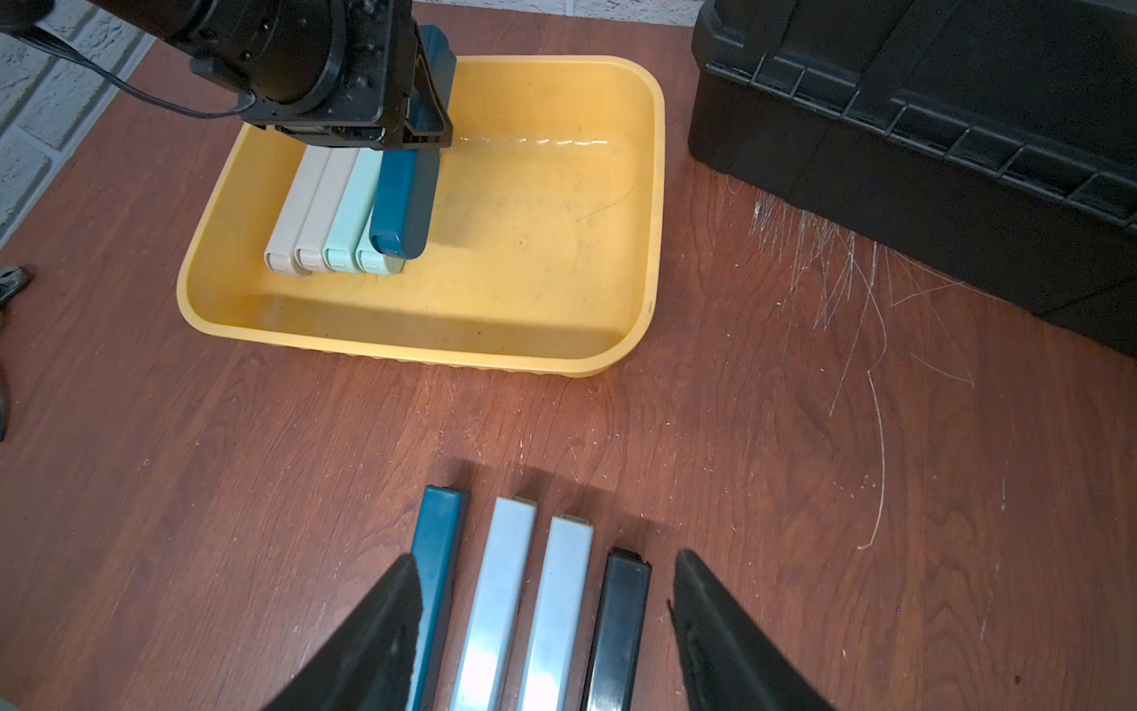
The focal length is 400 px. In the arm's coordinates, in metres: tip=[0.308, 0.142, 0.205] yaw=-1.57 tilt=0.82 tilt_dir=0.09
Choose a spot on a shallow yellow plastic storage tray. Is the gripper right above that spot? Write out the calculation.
Shallow yellow plastic storage tray: at (527, 290)
Where the gripper would land: (579, 536)
Offset right in the image: about -0.043 m
Offset up in the image: about 0.177 m
Image right, in the arm's axes = (cos(yaw), sin(yaw)) = (cos(-1.57), sin(-1.57)) = (0.001, -1.000)
Image up, in the arm's axes = (-sin(yaw), cos(yaw)) = (1.000, 0.001)
Move = offset right * image right + offset up * image up = -0.043 * (0.001, -1.000) + 0.177 * (1.000, 0.001) = (0.177, 0.043) m
New position = tip + move = (0.308, 0.142) + (0.177, 0.043) = (0.485, 0.185) m
Length of the move = sqrt(0.177^2 + 0.043^2) = 0.182 m
Lined up (within 0.02 m)? 0.182 >= 0.02, so no
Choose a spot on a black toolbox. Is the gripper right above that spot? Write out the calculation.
Black toolbox: at (937, 122)
Where the gripper would land: (579, 536)
Offset right in the image: about 0.207 m
Offset up in the image: about 0.208 m
Image right, in the arm's axes = (cos(yaw), sin(yaw)) = (cos(-1.57), sin(-1.57)) = (0.001, -1.000)
Image up, in the arm's axes = (-sin(yaw), cos(yaw)) = (1.000, 0.001)
Move = offset right * image right + offset up * image up = 0.207 * (0.001, -1.000) + 0.208 * (1.000, 0.001) = (0.208, -0.207) m
New position = tip + move = (0.308, 0.142) + (0.208, -0.207) = (0.516, -0.065) m
Length of the move = sqrt(0.208^2 + (-0.207)^2) = 0.293 m
Lined up (within 0.02 m)? 0.293 >= 0.02, so no
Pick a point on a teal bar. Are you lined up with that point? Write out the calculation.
Teal bar: at (444, 502)
Where the gripper would land: (579, 536)
Offset right in the image: about -0.088 m
Offset up in the image: about 0.018 m
Image right, in the arm's axes = (cos(yaw), sin(yaw)) = (cos(-1.57), sin(-1.57)) = (0.001, -1.000)
Image up, in the arm's axes = (-sin(yaw), cos(yaw)) = (1.000, 0.001)
Move = offset right * image right + offset up * image up = -0.088 * (0.001, -1.000) + 0.018 * (1.000, 0.001) = (0.018, 0.088) m
New position = tip + move = (0.308, 0.142) + (0.018, 0.088) = (0.326, 0.230) m
Length of the move = sqrt(0.018^2 + 0.088^2) = 0.090 m
Lined up (within 0.02 m)? 0.090 >= 0.02, so no
